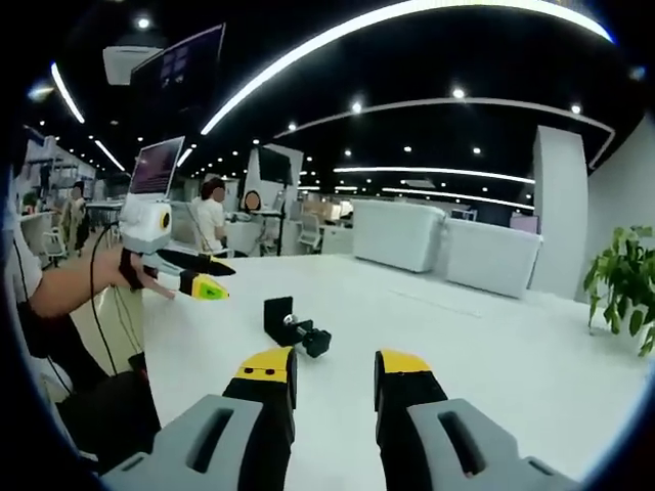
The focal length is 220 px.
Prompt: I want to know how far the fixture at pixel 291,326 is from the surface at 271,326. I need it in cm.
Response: Around 3.9 cm

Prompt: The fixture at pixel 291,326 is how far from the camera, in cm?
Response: Around 26.8 cm

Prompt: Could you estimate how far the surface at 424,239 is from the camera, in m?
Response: Around 0.804 m

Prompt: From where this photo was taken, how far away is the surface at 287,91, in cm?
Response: Around 277.2 cm

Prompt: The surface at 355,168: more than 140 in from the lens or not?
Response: Yes

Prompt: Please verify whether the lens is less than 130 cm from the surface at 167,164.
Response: Yes

